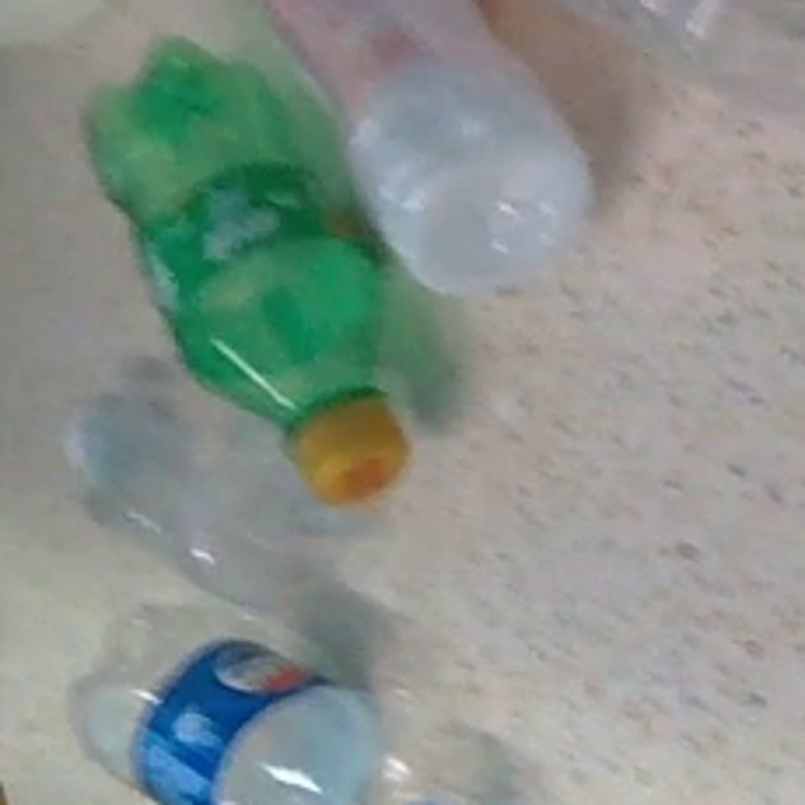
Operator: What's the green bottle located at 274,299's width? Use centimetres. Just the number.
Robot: 5.6
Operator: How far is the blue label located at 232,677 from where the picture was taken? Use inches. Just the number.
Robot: 16.1
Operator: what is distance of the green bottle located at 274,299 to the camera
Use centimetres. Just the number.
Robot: 38.1
